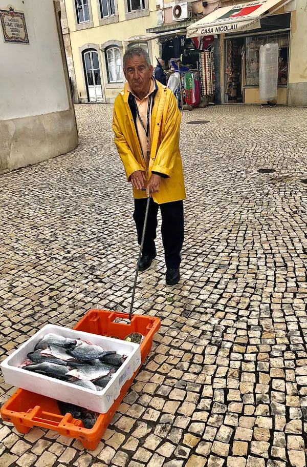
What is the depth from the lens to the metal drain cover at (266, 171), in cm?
690.2
